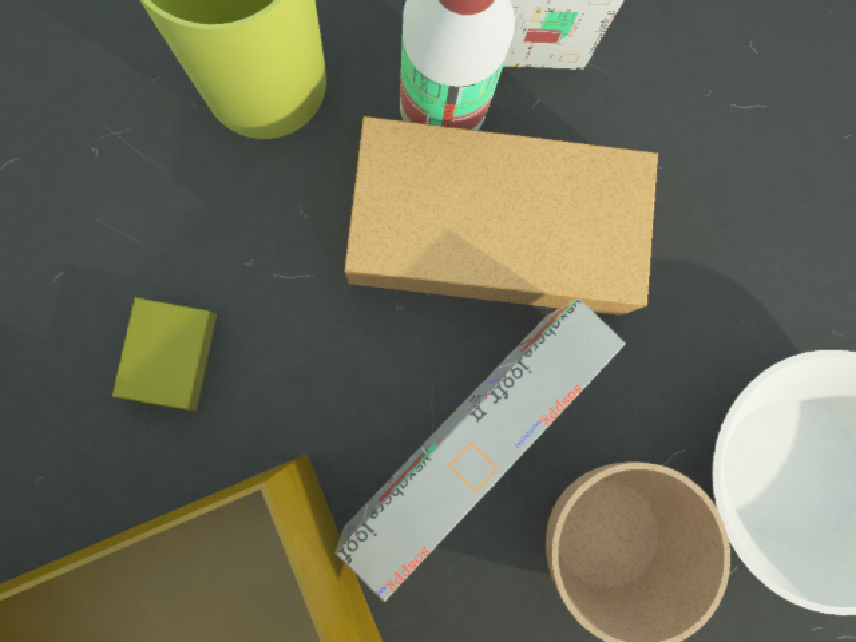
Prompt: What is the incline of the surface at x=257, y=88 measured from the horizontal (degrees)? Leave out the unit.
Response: 89

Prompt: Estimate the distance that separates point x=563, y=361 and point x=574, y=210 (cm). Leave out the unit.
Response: 9.1

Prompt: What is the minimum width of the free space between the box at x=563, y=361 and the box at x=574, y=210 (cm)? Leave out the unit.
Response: 0.5

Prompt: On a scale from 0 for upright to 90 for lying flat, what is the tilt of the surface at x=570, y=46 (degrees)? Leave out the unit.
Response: 0

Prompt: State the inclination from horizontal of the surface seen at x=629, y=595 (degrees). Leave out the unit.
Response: 70

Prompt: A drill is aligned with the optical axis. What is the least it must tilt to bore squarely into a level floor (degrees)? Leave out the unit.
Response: 7

